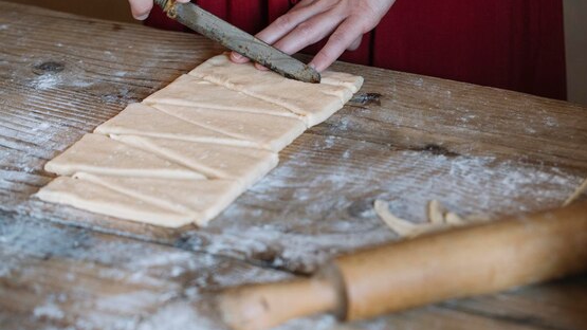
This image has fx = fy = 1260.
How far away from the viewer does the rolled dough sheet at (276, 88) sit?
(1) 555 mm
(2) 286 mm
(3) 1074 mm
(4) 148 mm
(3) 1074 mm
Can you measure the rolled dough sheet at (276, 88) to the knife at (231, 36)?
(1) 220 mm
(2) 118 mm
(3) 413 mm
(4) 63 mm
(4) 63 mm
